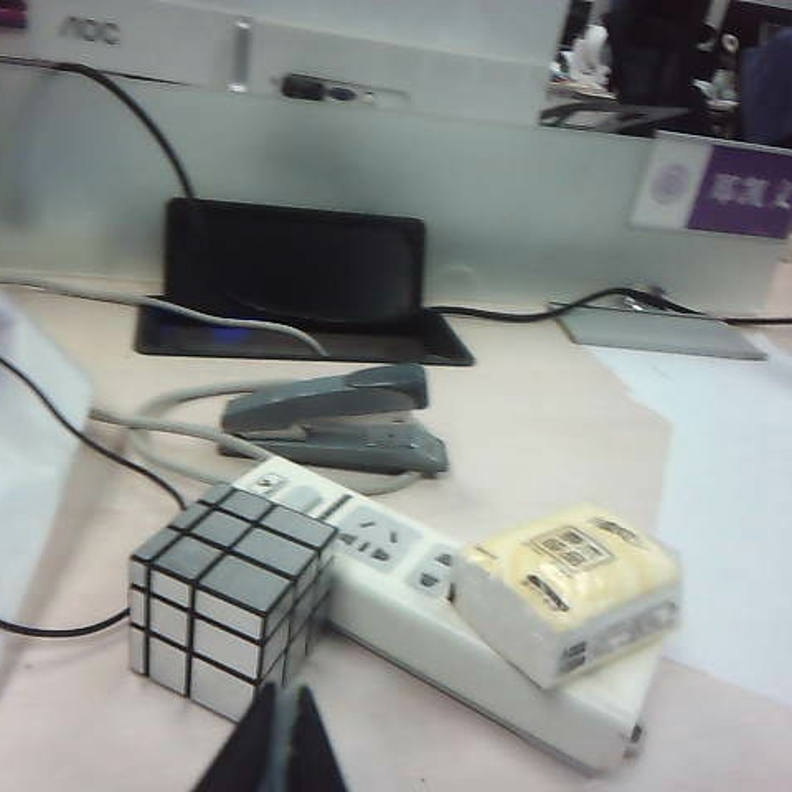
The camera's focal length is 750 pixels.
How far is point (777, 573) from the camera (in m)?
0.403
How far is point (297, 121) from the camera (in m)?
0.623
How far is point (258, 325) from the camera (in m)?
0.574
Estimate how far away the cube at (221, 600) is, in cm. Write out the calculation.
Real size: about 7.8 cm
Edge pixels: (183, 693), (264, 498)
Size in pixels = sqrt((264 - 183)^2 + (693 - 498)^2) = 211 px
Distance from the camera = focal length * real size / size in pixels = 750 * 7.8 / 211 = 27.7 cm
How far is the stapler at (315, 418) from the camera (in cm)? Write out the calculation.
Real size: about 10.7 cm
Edge pixels: (221, 418), (408, 418)
Size in pixels = 408 - 221 = 187 px
Distance from the camera = focal length * real size / size in pixels = 750 * 10.7 / 187 = 42.9 cm
